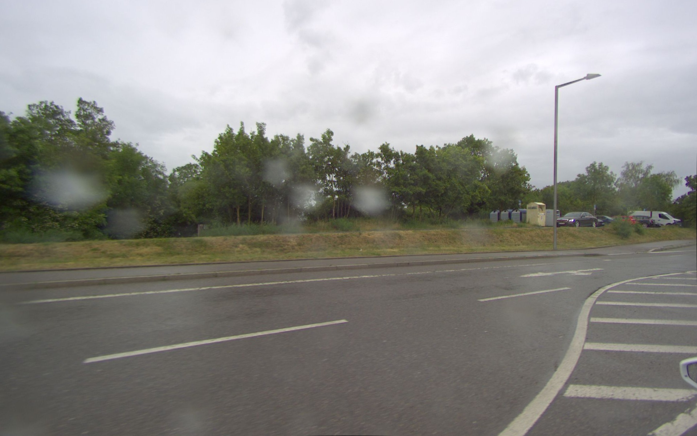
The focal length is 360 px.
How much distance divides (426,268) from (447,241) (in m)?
7.10

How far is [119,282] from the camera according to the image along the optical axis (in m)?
7.49

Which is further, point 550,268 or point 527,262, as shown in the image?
point 527,262

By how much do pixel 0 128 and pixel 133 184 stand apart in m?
13.6

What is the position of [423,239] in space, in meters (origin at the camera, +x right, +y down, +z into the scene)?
(3.28, 0.83, 16.24)

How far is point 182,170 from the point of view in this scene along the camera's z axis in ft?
127

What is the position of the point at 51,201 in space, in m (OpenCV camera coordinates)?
(-12.75, -0.79, 15.20)

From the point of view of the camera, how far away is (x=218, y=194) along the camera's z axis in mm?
20189

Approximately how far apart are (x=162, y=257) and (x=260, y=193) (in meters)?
10.3

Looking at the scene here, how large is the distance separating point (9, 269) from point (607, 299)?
12.4 metres

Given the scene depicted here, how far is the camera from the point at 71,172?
53.9 ft

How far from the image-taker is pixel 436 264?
11.1 meters

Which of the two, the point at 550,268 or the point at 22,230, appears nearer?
the point at 550,268

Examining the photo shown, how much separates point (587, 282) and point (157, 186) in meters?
29.8

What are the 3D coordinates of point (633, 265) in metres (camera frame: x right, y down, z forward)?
(9.29, 1.40, 11.76)

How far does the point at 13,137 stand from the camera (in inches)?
583

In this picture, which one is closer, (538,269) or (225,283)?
(225,283)

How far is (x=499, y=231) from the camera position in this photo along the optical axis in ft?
65.0

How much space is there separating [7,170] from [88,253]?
739 cm

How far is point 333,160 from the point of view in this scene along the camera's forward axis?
22.3 metres

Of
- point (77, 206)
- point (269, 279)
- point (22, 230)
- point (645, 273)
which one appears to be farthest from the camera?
point (77, 206)

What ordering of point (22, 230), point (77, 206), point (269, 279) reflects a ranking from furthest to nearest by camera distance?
point (77, 206) → point (22, 230) → point (269, 279)

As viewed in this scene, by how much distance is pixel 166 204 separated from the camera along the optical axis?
29222 millimetres
